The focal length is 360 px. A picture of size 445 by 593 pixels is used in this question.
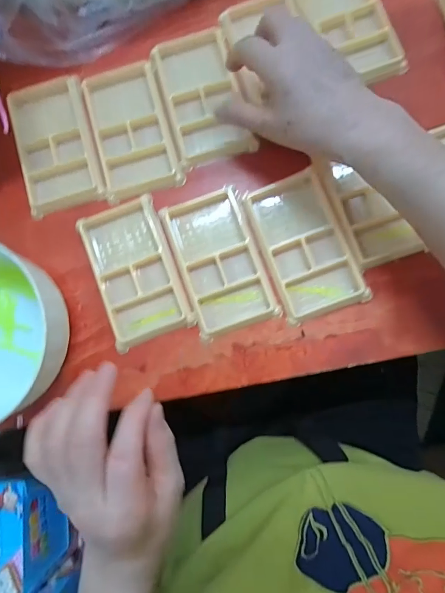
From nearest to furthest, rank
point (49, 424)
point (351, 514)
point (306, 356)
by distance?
point (49, 424), point (351, 514), point (306, 356)

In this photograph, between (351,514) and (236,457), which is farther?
(236,457)

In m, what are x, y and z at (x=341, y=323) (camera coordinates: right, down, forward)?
(0.113, 0.026, 0.341)

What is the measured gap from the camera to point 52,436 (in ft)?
0.74

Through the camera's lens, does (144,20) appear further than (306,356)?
Yes

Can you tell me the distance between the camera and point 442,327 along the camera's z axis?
0.33 m

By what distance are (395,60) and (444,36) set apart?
0.07 m

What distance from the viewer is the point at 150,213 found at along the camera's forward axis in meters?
0.36

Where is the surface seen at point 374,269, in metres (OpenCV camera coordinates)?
(0.151, -0.027, 0.356)

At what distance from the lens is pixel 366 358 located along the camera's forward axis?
336 millimetres

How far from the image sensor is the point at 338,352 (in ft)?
1.10

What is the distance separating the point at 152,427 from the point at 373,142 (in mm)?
256

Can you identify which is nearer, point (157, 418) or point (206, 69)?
point (157, 418)

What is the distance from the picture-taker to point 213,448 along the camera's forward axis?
43.5 centimetres

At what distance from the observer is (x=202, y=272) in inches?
13.74

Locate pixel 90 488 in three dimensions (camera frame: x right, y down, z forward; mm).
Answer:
(-78, 114, 213)

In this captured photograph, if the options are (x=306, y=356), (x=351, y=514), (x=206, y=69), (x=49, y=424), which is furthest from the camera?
(x=206, y=69)

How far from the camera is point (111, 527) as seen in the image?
210mm

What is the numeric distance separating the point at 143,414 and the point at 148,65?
1.138 feet

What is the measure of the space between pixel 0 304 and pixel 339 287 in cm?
33.2

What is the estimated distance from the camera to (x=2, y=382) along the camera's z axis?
360 mm

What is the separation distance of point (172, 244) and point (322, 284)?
151 millimetres

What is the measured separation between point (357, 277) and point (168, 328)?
0.18 meters
